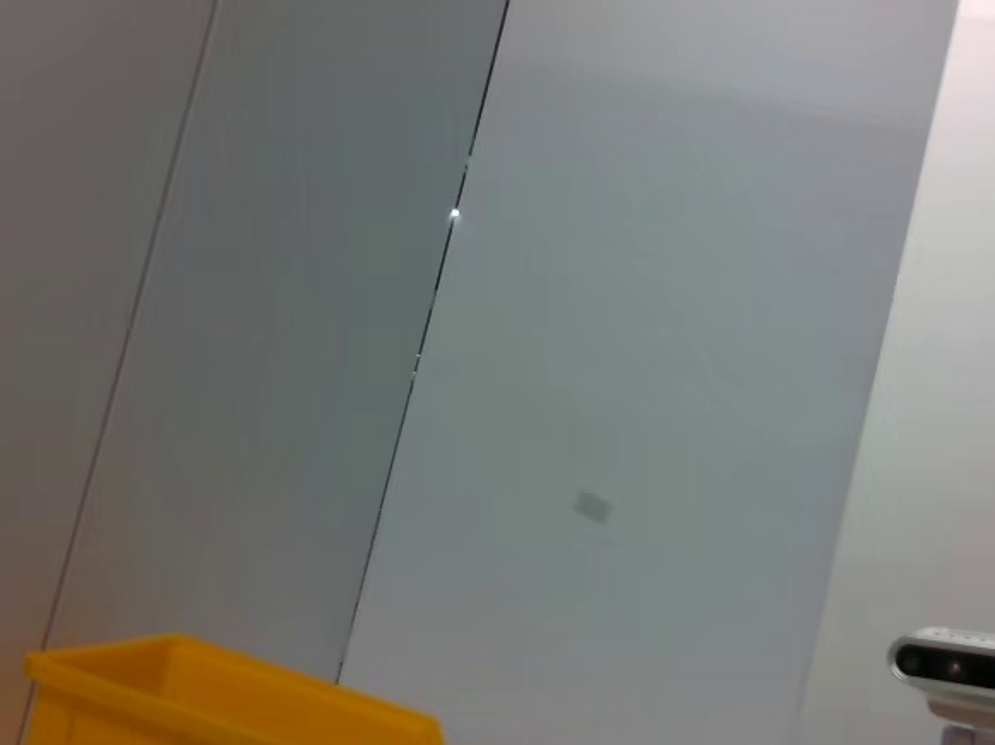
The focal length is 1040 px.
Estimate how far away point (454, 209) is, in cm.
101.9
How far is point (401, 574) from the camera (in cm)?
98.7
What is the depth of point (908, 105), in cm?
90.5
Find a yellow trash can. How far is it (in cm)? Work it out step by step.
Location: (141, 718)
Endpoints: (29, 728), (439, 728)
Size in pixels = 439 - 29 = 410 px
True size: about 21.9 cm
Distance = focal length * true size / size in pixels = 1040 * 21.9 / 410 = 55.6 cm
